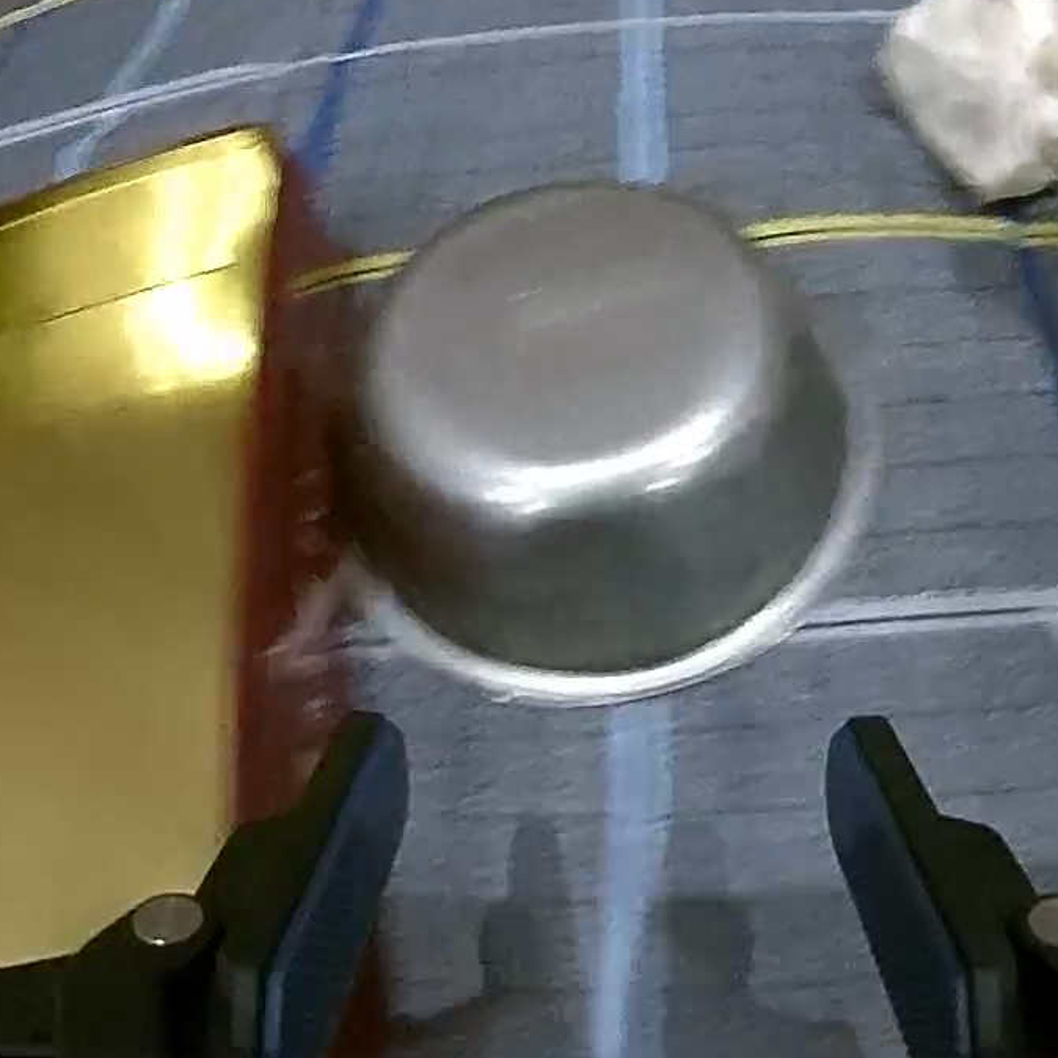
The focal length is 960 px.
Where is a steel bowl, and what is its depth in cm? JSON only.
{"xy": [608, 462], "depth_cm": 17.3}
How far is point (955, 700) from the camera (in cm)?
18.0
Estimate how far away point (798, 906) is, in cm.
16.3
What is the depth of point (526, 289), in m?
0.194
